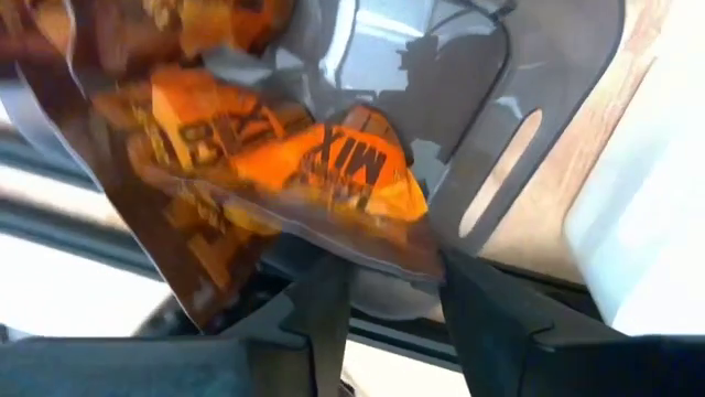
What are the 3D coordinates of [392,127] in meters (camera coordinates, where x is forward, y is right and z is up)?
(0.200, 0.021, 0.042)

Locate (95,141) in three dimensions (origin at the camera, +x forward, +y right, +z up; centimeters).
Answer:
(8.3, -6.1, 1.4)

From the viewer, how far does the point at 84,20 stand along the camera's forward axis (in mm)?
82

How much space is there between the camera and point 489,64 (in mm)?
181

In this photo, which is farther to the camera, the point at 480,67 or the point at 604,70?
the point at 480,67

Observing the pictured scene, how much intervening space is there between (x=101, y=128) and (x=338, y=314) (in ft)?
0.244

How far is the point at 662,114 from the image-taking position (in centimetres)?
14.4

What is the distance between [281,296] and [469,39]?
0.163 m

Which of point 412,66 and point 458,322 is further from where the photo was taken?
point 412,66

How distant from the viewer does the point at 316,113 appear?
20.5 cm

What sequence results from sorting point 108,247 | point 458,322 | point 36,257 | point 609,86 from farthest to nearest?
point 36,257 > point 108,247 > point 609,86 > point 458,322

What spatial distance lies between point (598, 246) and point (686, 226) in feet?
0.135

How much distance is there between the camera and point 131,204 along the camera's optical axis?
0.282 ft

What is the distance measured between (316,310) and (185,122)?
7.5 centimetres

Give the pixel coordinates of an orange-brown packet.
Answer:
[321, 178]

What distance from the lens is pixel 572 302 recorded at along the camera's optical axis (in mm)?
197

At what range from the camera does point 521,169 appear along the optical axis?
0.412ft

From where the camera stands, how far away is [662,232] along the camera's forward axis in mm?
123
